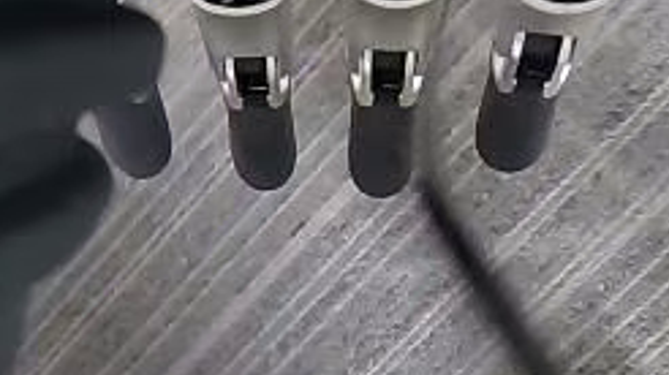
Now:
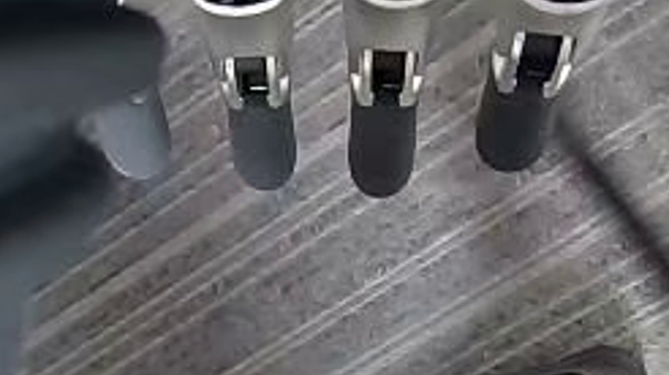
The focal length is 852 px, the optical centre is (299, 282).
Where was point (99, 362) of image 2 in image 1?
out of view
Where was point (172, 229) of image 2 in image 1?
[161, 363]
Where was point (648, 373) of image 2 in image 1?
out of view
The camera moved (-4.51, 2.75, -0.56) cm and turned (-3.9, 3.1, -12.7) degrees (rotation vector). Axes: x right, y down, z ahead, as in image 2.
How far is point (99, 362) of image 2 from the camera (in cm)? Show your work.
Same point in image 1: out of view, so can't triangulate
Depth ≈ 62.8 cm
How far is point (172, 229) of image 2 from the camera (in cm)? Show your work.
Same point in image 1: (161, 363)
Lens distortion: small
Without the rotation = (161, 363) rotated by (3.9, -3.1, 12.7) degrees = (106, 268)
Disparity in x = 106 − 172 = -66 px
Pixels from centre = 106 − 299 = -193 px
Depth = (focal length × move right − pixels from centre × move ahead) / disparity = (852 × (-4.51) − (-193) × (-0.56)) / (-66) = (-3842.52 − 108.08) / (-66) = -3950.6 / (-66) = 59.9 cm
